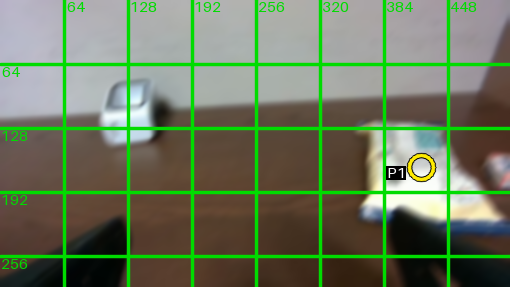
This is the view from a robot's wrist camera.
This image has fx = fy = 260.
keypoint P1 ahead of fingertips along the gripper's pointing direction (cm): 20.9
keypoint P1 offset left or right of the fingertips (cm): 20.9 to the right
